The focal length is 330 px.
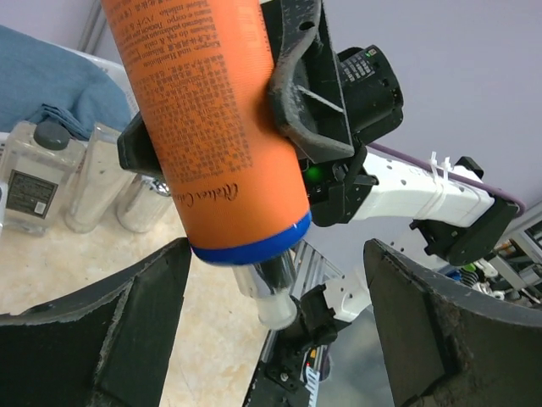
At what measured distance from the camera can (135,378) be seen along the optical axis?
0.093 m

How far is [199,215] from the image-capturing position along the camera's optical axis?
0.397 feet

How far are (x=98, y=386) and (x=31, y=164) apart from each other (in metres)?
0.409

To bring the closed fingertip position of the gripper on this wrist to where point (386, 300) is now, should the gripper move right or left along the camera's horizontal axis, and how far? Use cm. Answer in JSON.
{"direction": "right", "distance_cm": 3.9}

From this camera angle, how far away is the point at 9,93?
1.599ft

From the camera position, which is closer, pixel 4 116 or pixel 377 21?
pixel 4 116

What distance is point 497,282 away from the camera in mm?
1180

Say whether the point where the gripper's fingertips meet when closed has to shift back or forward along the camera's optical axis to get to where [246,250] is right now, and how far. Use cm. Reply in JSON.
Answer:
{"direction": "back", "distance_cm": 2.9}

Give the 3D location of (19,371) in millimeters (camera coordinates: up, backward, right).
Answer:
(-29, -56, -44)

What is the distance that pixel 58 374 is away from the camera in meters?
0.062

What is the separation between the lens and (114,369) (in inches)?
3.22

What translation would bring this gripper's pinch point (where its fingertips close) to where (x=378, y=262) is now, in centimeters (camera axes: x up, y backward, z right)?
(-0.4, 2.0, 4.0)

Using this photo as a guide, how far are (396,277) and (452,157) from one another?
71.1 cm

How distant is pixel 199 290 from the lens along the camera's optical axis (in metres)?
0.597

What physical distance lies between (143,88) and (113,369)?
0.085m

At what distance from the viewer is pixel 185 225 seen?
13.0cm

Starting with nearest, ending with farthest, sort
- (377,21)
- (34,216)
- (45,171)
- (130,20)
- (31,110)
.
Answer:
(130,20), (45,171), (34,216), (31,110), (377,21)

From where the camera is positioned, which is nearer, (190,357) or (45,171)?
(45,171)

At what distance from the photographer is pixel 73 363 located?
65mm

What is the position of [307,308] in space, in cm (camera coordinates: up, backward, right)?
(-18.2, -58.0, 5.7)

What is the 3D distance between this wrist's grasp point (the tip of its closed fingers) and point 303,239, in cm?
77.8

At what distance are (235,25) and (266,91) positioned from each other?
0.023 meters

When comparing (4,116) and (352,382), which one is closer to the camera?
(4,116)

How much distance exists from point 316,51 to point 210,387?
0.496 meters

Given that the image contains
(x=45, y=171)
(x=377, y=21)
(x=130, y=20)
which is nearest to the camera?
(x=130, y=20)

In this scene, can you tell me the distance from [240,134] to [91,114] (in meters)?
0.553

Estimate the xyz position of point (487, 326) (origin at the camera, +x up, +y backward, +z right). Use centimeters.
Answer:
(-2.4, -6.3, 4.1)
